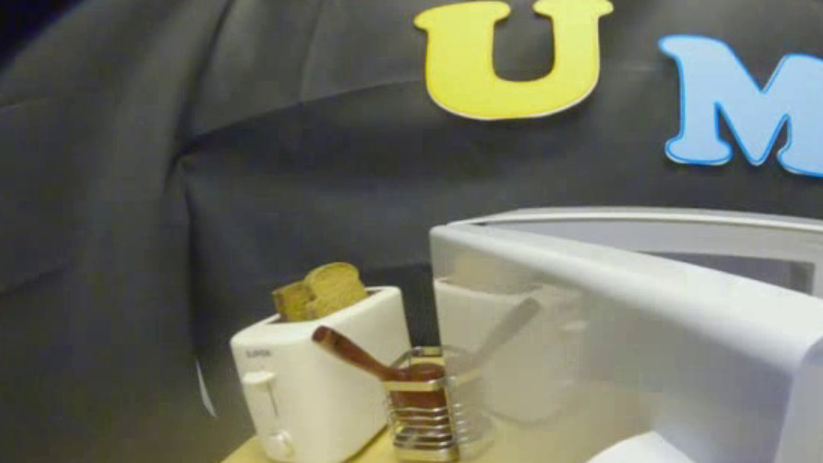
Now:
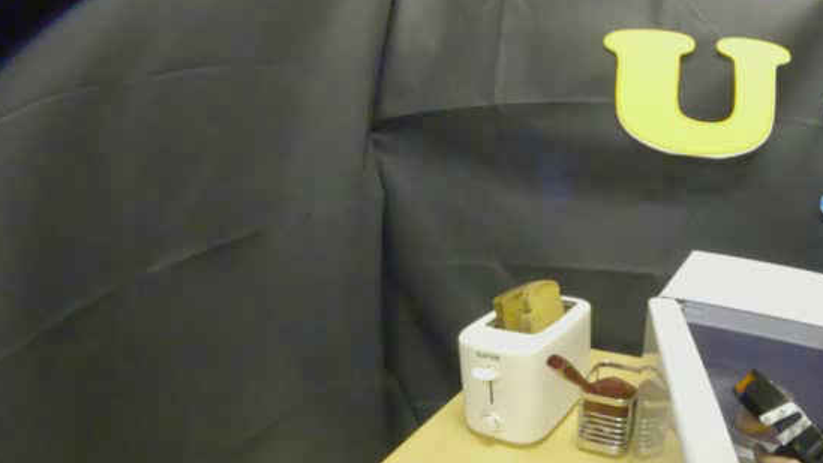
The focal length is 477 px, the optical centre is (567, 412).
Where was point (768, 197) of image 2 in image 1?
[605, 152]
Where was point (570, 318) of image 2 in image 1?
[368, 302]
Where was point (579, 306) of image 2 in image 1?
[384, 292]
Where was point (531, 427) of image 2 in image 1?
[333, 442]
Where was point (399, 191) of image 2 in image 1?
[206, 213]
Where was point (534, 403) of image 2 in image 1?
[328, 408]
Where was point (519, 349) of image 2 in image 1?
[292, 336]
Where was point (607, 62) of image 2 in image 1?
[418, 40]
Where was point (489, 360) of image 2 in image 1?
[261, 358]
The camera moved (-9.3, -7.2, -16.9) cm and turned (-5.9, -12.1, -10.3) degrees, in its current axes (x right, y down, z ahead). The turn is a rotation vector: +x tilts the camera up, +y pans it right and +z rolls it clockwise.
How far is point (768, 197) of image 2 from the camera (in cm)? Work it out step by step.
In image 1: (605, 152)
Lens distortion: too large to triangulate
Estimated depth ≈ 79.6 cm
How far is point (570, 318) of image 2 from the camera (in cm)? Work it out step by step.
In image 1: (368, 302)
Lens distortion: too large to triangulate
Estimated depth ≈ 71.2 cm
